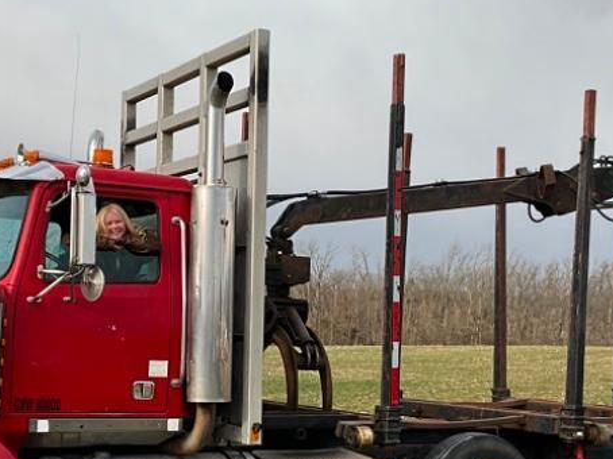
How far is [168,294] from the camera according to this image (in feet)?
24.5

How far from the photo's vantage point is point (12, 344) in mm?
6963

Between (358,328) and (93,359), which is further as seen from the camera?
(358,328)

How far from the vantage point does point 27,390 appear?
7018mm

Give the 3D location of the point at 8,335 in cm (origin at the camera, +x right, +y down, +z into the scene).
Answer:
(-186, 66, 693)

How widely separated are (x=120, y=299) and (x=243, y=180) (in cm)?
128

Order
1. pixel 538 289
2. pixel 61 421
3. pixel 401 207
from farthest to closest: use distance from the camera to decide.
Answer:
pixel 538 289
pixel 401 207
pixel 61 421

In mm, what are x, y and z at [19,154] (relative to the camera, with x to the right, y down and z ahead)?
(-1931, -502, 7558)

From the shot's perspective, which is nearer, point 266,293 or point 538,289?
point 266,293

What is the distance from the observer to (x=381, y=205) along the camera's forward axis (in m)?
10.4

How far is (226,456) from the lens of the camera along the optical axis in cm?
767

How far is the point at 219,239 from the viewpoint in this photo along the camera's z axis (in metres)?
7.55

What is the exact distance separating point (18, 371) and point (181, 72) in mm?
2778

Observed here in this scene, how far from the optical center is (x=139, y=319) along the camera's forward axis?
290 inches

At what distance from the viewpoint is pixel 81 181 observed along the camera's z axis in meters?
6.73

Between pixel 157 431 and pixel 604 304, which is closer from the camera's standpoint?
pixel 157 431

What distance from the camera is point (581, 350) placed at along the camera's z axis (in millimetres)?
9034

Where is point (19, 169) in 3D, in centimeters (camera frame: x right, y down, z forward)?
(-187, -39, 731)

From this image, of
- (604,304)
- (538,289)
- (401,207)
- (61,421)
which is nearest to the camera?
(61,421)

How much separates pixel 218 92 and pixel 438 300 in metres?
57.5

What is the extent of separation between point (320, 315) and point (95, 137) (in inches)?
1959

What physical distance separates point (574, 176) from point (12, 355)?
594 cm

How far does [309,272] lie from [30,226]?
8.19 feet
